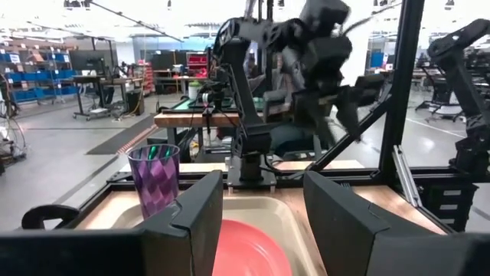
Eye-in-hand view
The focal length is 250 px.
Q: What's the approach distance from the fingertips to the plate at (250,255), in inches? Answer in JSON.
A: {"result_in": 8.6}
